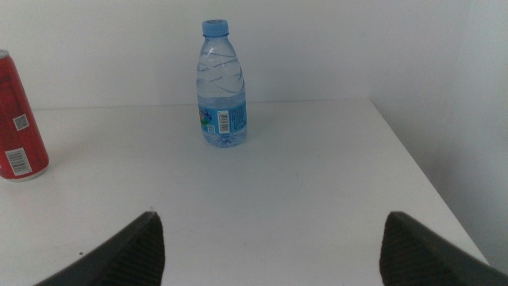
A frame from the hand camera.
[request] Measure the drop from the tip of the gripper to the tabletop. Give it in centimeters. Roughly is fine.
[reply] The tips are 16cm up.
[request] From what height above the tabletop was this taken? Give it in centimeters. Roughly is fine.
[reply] The camera is at 25cm.
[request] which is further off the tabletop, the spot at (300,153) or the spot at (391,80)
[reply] It's the spot at (391,80).
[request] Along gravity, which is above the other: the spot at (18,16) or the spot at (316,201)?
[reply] It's the spot at (18,16).
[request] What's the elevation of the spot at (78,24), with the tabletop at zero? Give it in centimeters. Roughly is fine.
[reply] Its height is 14cm.
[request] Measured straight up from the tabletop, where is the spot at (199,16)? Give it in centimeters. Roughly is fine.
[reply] It's 15cm up.
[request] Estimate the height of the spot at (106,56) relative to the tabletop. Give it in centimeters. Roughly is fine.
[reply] Its height is 9cm.
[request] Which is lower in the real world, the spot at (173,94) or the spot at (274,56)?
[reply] It's the spot at (173,94).
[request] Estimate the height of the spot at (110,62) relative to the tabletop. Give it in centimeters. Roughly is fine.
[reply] Its height is 8cm.
